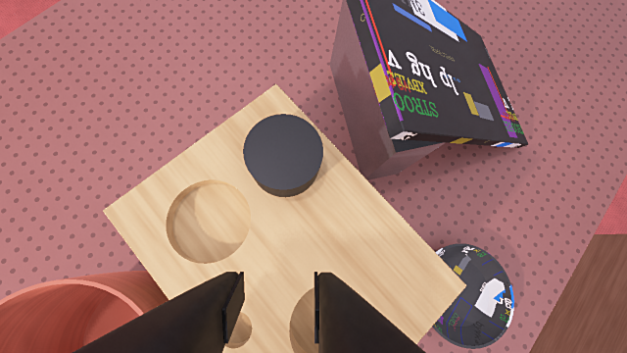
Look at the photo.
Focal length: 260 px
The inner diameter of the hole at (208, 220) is 0.041 m.
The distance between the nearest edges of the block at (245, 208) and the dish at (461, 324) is 0.007 m.
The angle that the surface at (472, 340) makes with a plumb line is 36°.
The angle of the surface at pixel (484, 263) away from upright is 41°.
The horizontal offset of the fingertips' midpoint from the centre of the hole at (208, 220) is 0.045 m.
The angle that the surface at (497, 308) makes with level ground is 47°.
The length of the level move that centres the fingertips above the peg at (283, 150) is 0.055 m.
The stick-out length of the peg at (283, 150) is 0.021 m.
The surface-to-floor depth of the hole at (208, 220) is 0.007 m.
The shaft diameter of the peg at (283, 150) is 0.037 m.
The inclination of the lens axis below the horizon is 76°.
